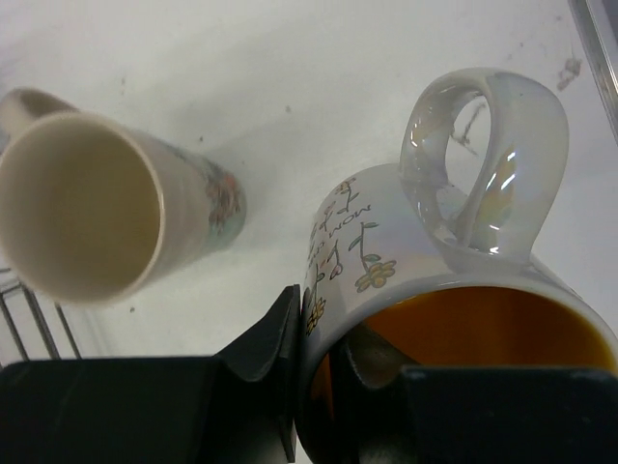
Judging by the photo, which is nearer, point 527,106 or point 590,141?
point 527,106

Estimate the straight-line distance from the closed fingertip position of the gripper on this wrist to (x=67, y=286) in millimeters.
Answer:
132

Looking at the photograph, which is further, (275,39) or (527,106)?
(275,39)

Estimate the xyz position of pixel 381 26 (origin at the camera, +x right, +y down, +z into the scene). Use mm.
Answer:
(49, -157, 281)

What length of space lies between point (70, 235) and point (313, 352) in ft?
0.616

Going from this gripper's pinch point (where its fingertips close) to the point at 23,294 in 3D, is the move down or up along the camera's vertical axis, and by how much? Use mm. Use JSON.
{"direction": "down", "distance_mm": 33}

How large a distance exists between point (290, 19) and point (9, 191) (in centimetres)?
22.1

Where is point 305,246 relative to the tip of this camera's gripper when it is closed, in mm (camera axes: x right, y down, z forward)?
(-7, -11, 154)

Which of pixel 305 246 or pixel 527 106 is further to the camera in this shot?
pixel 305 246

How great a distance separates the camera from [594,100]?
0.267 metres

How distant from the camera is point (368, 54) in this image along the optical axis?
0.284 metres

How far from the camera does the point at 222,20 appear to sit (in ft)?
0.971

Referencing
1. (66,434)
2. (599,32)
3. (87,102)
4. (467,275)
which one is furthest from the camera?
(87,102)

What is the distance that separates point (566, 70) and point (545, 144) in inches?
9.76

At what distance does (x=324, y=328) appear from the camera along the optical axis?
0.088 meters

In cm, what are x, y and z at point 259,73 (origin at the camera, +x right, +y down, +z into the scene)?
(-4.5, -12.8, 29.6)

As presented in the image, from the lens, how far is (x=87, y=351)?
0.338 m

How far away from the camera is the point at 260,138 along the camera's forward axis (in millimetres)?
300

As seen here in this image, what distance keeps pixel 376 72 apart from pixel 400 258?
23.6cm

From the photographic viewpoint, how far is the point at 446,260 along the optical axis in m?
0.084

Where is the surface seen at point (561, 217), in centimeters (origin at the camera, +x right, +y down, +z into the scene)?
(18.0, -1.5, 27.6)

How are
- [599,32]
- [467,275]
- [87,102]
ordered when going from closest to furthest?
[467,275]
[599,32]
[87,102]

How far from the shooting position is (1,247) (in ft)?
0.593

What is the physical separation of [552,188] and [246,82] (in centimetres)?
26.5

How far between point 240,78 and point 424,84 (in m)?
0.141

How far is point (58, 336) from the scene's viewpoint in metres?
0.341

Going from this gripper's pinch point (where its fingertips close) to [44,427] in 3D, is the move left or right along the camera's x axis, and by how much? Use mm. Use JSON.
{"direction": "left", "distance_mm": 21}
